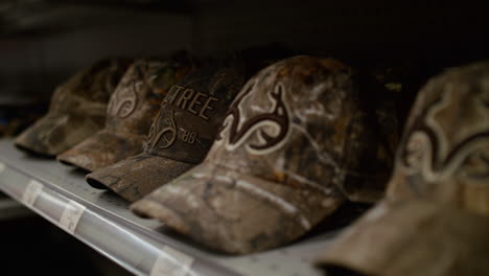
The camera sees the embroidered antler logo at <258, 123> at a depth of 70.1 cm.
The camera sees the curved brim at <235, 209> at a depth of 65.5 cm.
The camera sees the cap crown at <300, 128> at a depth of 68.4 cm.
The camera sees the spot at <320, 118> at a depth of 68.5 cm.
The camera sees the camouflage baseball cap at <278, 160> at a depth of 68.4 cm.
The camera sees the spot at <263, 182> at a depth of 68.3 cm.
